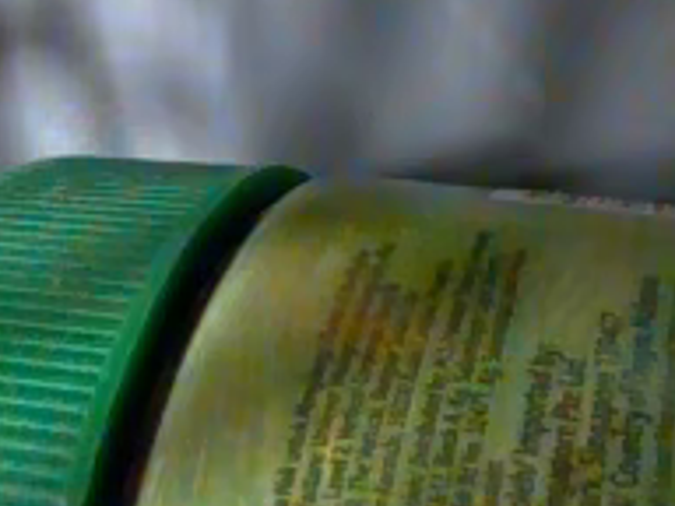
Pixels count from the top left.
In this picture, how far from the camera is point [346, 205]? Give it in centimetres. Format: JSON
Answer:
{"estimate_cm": 8.7}
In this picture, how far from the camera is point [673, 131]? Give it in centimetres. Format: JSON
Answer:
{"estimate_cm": 10.5}
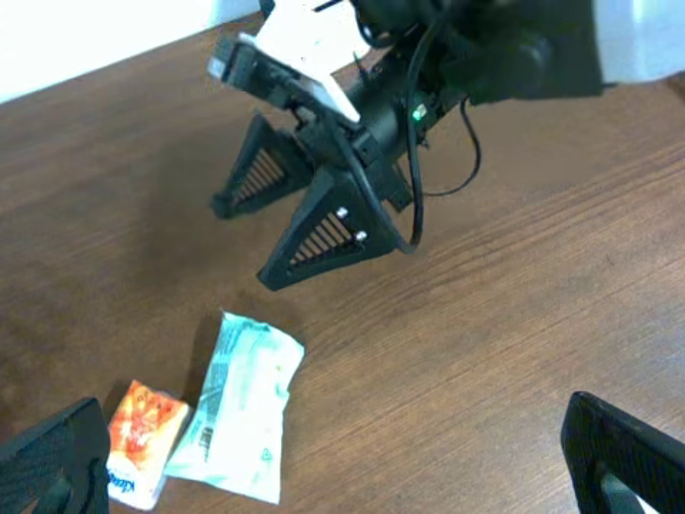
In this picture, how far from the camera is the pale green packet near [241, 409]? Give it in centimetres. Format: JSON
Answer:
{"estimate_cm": 32.3}
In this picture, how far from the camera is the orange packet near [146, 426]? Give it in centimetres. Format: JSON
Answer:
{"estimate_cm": 32.7}
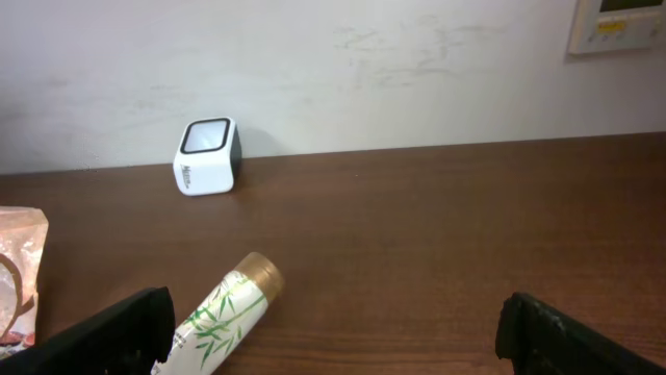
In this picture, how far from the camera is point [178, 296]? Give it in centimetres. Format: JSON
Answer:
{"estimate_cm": 34.9}
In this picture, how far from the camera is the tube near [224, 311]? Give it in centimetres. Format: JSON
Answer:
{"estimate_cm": 27.2}
